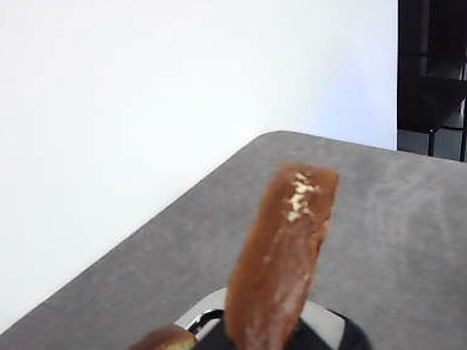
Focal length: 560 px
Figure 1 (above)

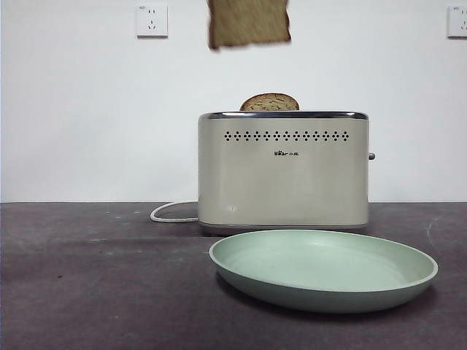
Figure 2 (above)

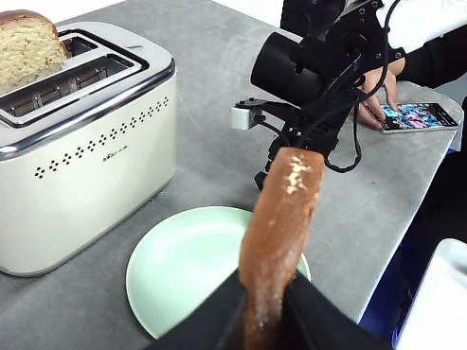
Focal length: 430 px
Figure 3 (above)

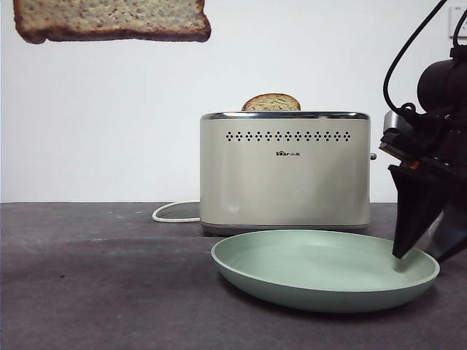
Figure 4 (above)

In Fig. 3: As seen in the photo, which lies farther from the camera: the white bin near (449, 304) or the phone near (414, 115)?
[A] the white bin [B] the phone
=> [B] the phone
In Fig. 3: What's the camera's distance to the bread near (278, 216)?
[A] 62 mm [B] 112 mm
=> [B] 112 mm
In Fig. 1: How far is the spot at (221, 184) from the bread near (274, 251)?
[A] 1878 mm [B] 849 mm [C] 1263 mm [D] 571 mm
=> [B] 849 mm
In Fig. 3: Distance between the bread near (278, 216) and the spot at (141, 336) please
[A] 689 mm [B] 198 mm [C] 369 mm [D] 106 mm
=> [C] 369 mm
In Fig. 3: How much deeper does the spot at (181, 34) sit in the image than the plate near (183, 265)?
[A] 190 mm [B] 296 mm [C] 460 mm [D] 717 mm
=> [C] 460 mm
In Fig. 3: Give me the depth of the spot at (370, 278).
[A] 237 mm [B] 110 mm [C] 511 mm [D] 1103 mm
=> [C] 511 mm
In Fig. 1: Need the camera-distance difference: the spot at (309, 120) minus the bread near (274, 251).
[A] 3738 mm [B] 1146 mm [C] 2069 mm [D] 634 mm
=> [B] 1146 mm
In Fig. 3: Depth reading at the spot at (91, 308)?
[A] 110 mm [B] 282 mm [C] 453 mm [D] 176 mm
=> [C] 453 mm
